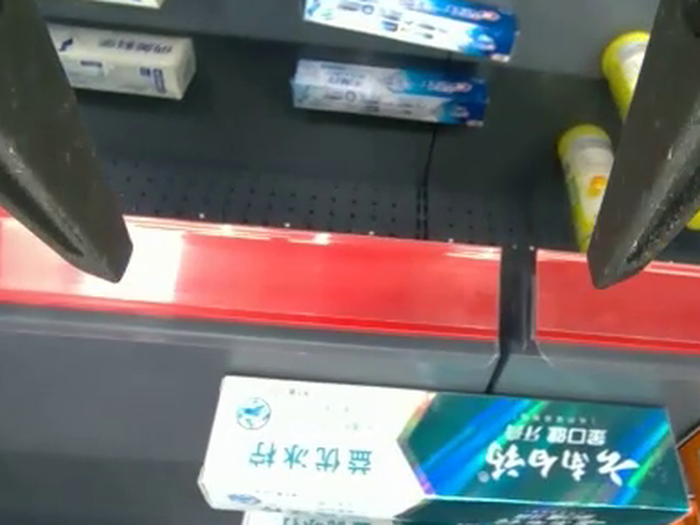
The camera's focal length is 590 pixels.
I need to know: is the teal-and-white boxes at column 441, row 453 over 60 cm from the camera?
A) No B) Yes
A)
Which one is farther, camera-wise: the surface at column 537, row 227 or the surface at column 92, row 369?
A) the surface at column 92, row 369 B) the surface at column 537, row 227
B)
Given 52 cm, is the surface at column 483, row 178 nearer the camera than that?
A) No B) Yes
A)
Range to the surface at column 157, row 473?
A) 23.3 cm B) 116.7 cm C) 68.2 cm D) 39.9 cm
D)
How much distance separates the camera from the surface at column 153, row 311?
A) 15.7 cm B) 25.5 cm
B)
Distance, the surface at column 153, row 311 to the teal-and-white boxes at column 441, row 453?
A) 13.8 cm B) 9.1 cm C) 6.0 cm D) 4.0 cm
A)
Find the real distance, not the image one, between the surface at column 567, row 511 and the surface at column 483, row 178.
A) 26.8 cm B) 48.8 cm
B)
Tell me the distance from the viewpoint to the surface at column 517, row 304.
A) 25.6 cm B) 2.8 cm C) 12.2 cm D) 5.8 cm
A)
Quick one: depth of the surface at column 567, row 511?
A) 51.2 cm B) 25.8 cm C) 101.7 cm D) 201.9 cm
B)
